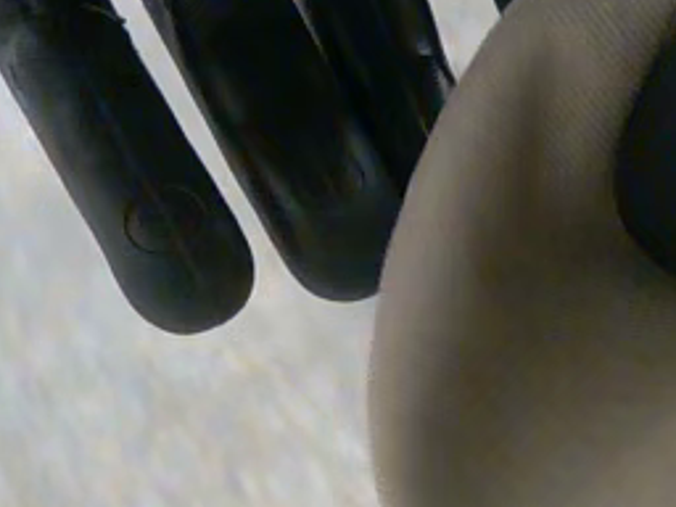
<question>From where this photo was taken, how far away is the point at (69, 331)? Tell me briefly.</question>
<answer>Around 26.6 in.</answer>
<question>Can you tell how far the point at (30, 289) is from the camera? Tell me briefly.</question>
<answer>26.5 in from the camera.</answer>
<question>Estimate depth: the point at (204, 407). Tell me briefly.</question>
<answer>Somewhere near 27.0 in.</answer>
